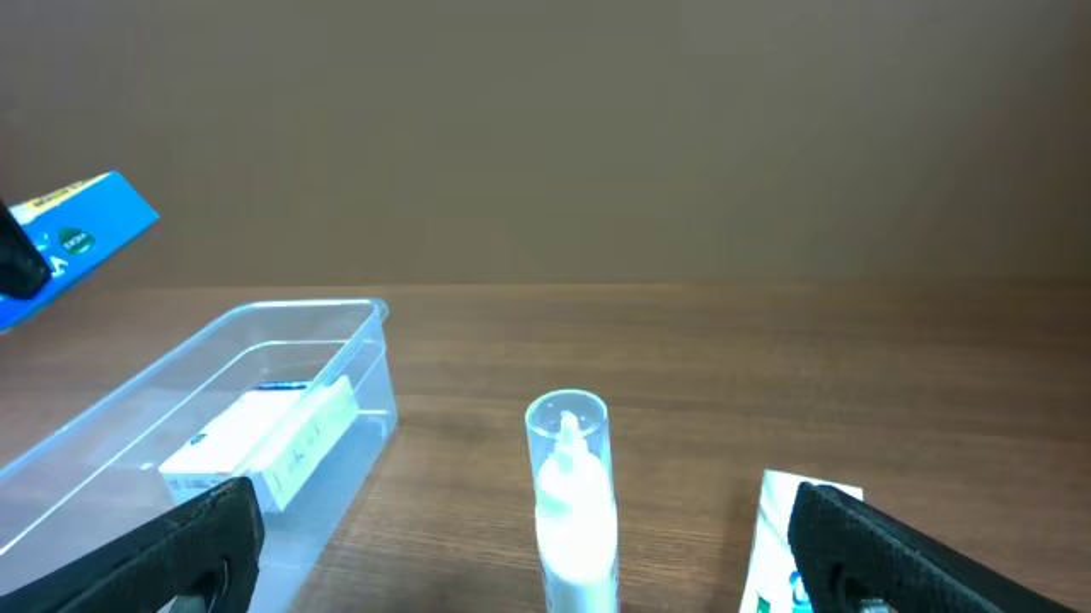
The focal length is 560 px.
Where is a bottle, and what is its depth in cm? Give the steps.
Position in the image: (566, 414)
Endpoints: (535, 505), (615, 498)
Apparent size = sqrt((615 - 535)^2 + (505 - 498)^2) = 80 px
True size: about 2.9 cm
Depth = focal length * true size / apparent size = 560 * 2.9 / 80 = 20.3 cm
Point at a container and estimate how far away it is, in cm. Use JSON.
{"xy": [86, 491], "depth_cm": 30.4}
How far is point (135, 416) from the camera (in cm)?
33.6
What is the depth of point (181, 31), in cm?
58.8
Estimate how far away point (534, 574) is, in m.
0.291
